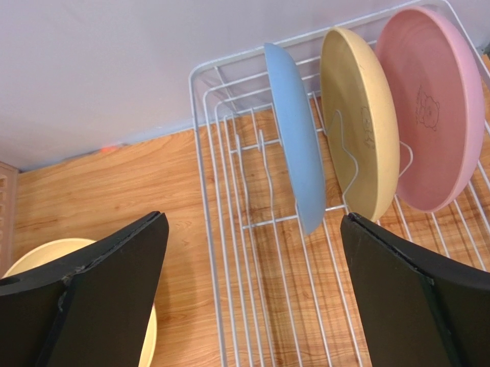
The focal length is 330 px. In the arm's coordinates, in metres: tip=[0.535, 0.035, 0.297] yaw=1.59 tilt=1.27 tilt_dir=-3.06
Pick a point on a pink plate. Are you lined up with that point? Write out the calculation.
Pink plate: at (433, 107)
Going straight down, the gripper lands at: (301, 278)
Offset right in the image ≈ 0.143 m
Offset up in the image ≈ 0.141 m
Image right, in the arm's axes = (cos(yaw), sin(yaw)) = (cos(1.59), sin(1.59)) = (-0.019, 1.000)
Image up, in the arm's axes = (-sin(yaw), cos(yaw)) = (-1.000, -0.019)
Move = offset right × image right + offset up × image up = 0.143 × (-0.019, 1.000) + 0.141 × (-1.000, -0.019) = (-0.144, 0.140) m
Goal = tip + move = (0.535, 0.035) + (-0.144, 0.140) = (0.391, 0.175) m
Distance to move = √((-0.144)² + 0.140²) = 0.201 m
Lined up (within 0.02 m)? 0.201 ≥ 0.02, so no
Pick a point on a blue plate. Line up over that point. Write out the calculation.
Blue plate: at (298, 145)
Going straight down, the gripper lands at: (301, 278)
Offset right in the image ≈ 0.018 m
Offset up in the image ≈ 0.084 m
Image right, in the arm's axes = (cos(yaw), sin(yaw)) = (cos(1.59), sin(1.59)) = (-0.019, 1.000)
Image up, in the arm's axes = (-sin(yaw), cos(yaw)) = (-1.000, -0.019)
Move = offset right × image right + offset up × image up = 0.018 × (-0.019, 1.000) + 0.084 × (-1.000, -0.019) = (-0.084, 0.016) m
Goal = tip + move = (0.535, 0.035) + (-0.084, 0.016) = (0.451, 0.051) m
Distance to move = √((-0.084)² + 0.016²) = 0.086 m
Lined up before the move (within 0.02 m)? 0.086 ≥ 0.02, so no
